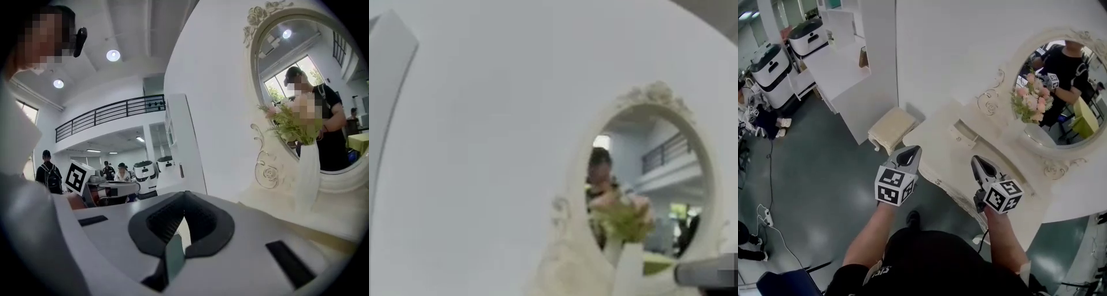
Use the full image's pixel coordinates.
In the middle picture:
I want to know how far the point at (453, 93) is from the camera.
746 mm

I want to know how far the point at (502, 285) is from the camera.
495 mm

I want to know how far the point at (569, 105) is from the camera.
704 mm

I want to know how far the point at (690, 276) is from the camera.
153 mm

